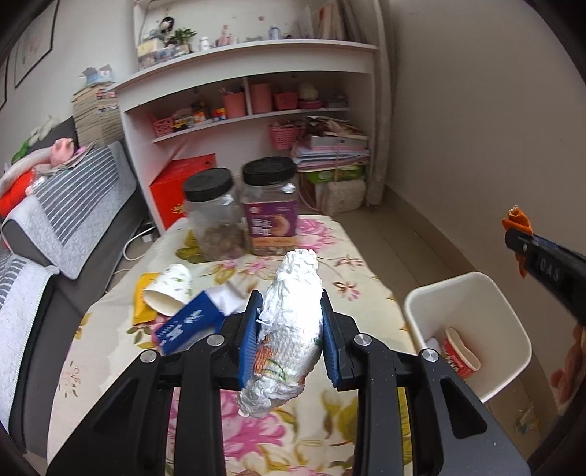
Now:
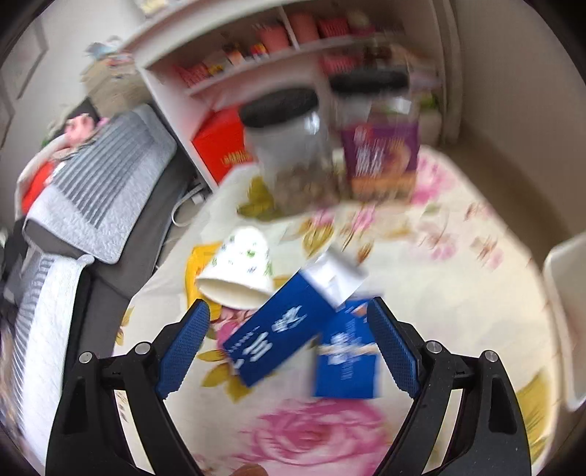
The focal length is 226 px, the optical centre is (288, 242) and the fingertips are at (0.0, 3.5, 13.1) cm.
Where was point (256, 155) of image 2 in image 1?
[189, 215]
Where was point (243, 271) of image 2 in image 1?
[172, 289]
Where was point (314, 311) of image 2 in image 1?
[209, 313]
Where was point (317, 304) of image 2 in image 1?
[211, 310]
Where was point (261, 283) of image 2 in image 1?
[182, 298]
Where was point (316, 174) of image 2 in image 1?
[228, 233]
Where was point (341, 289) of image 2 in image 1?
[230, 305]
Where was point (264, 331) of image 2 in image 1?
[179, 324]
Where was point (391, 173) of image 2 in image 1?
[276, 236]
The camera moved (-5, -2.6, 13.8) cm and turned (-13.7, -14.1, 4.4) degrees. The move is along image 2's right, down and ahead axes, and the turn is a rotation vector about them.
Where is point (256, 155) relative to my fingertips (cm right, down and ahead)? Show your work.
Same point in image 1: (189, 215)
Lens distortion: too large to triangulate
Estimated depth: about 24.5 cm
Right of the camera: about -3.7 cm
Down from the camera: about -10.0 cm
Offset = (right, down, depth) - fingertips = (-3.7, -10.0, 24.5) - (0.0, 3.5, 13.1) = (-3.7, -13.5, 11.4) cm
Between the fingers? no
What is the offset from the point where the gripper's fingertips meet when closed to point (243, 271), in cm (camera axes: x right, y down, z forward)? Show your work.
Same point in image 1: (172, 289)
Lens distortion: too large to triangulate
Estimated depth: about 22.2 cm
Right of the camera: about -4.6 cm
Down from the camera: about 2.9 cm
Offset = (right, down, depth) - fingertips = (-4.6, 2.9, 22.2) - (0.0, 3.5, 13.1) = (-4.6, -0.6, 9.1) cm
Between the fingers? no
